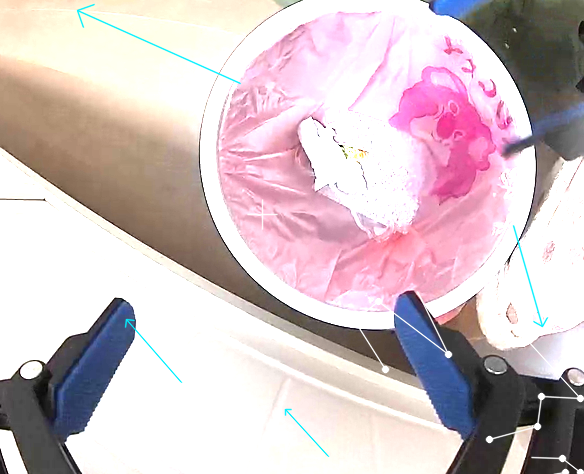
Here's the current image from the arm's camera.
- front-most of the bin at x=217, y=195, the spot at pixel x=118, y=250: the bin at x=217, y=195
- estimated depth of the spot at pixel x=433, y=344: 0.09 m
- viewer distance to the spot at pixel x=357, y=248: 0.36 m
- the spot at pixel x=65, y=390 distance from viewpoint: 0.06 m
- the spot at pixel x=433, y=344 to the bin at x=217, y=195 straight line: 0.18 m
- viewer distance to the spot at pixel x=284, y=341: 0.35 m
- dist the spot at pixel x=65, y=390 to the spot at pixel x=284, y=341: 0.30 m
